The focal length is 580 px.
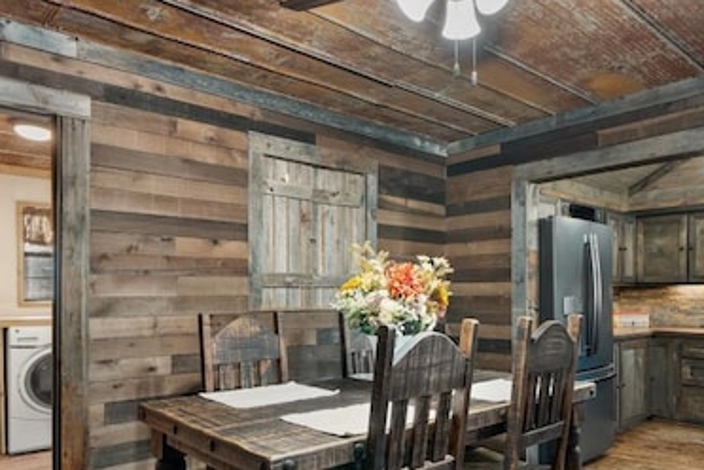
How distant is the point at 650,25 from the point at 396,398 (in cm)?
206

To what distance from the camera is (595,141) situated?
367cm

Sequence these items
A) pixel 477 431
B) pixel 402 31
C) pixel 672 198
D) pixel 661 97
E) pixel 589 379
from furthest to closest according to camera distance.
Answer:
pixel 672 198
pixel 589 379
pixel 661 97
pixel 402 31
pixel 477 431

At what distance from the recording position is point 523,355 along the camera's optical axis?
7.36 feet

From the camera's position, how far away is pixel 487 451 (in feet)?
9.25

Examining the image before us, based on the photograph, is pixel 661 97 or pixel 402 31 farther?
pixel 661 97

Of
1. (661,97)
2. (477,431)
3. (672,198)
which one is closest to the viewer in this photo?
(477,431)

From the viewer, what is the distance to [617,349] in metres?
4.99

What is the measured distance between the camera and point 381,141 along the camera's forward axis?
4.21 metres

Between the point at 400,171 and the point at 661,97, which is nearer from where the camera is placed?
the point at 661,97

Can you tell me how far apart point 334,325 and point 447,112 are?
5.25 ft

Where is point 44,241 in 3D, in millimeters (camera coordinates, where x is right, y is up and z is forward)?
(-2864, -87, 5630)

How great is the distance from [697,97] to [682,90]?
0.09 metres

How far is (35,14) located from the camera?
8.82ft

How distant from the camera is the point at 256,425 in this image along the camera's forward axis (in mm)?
2025

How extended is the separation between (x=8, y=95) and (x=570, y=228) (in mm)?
3436

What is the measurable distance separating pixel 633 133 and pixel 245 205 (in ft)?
7.79

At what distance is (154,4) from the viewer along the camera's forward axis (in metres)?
2.58

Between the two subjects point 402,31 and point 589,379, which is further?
point 589,379

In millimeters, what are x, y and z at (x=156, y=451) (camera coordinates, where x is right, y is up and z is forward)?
(-771, -863, 2262)

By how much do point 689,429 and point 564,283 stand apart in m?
2.50

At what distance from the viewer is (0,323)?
4.78 m

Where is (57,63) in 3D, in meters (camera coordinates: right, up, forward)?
(-1.36, 0.78, 2.89)
